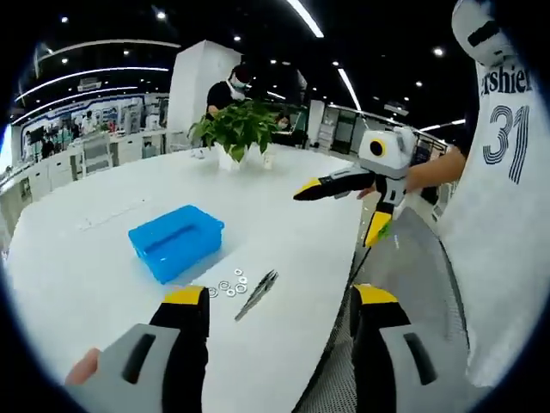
Input: Answer this for the image: the spot at pixel (169,275) closer to the camera than the spot at pixel (376,96)? True or false?
Output: true
Input: Along the viewing direction, how far away is the spot at pixel (269,263)?
Output: 35.1 cm
Input: So which is further, the spot at pixel (260,203) or the spot at pixel (367,191)?
Output: the spot at pixel (260,203)
Input: I'd like the distance from the camera to the spot at pixel (286,347).
Output: 19.1 cm
Input: So how far away from us is the spot at pixel (372,279) in this picture?
Output: 33.0 cm
Input: Measure the spot at pixel (269,263) to the spot at pixel (286,347), straight line.
Output: 18.0 cm
